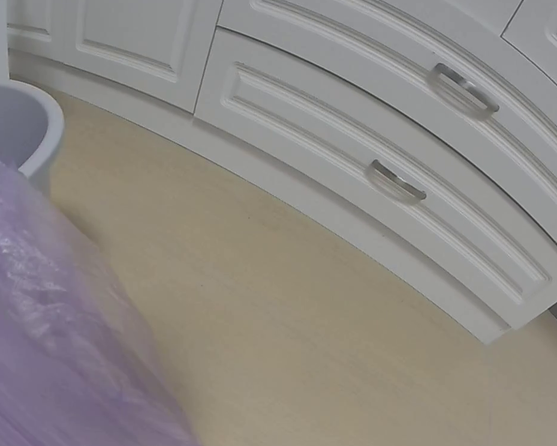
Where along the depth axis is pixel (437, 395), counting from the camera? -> Approx. 453 millimetres
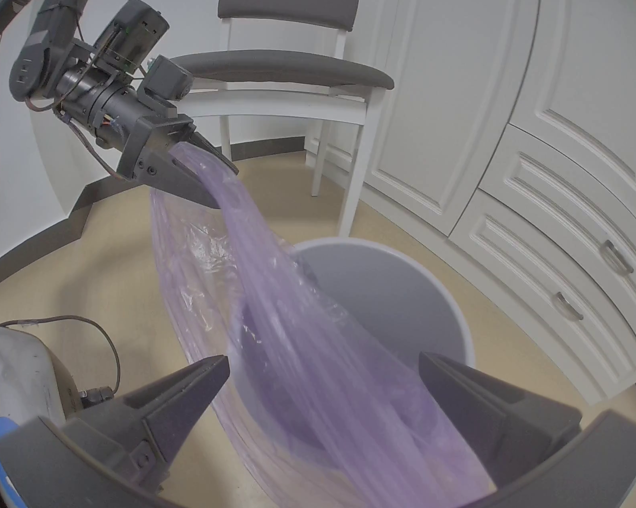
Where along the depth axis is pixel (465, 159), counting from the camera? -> Approx. 447 millimetres
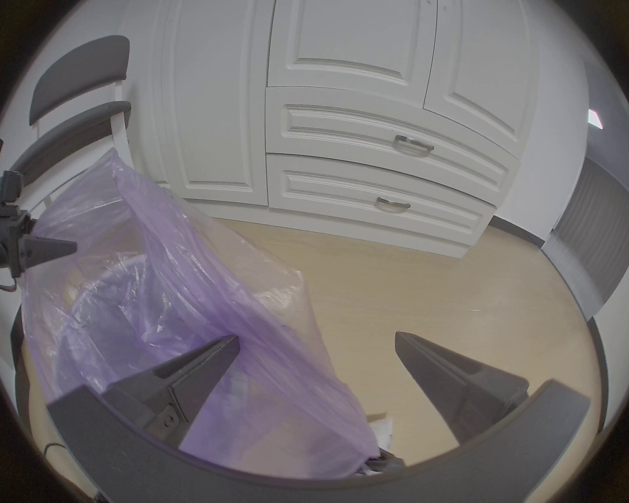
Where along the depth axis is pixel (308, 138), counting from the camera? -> Approx. 400 millimetres
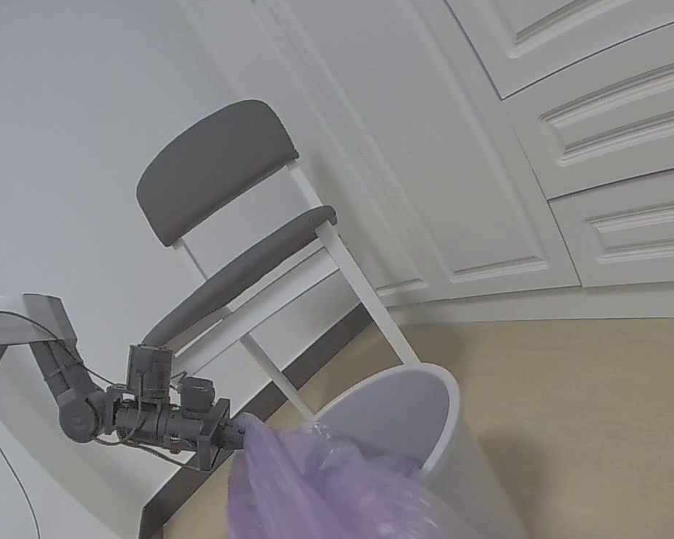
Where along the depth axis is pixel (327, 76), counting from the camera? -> Approx. 868 millimetres
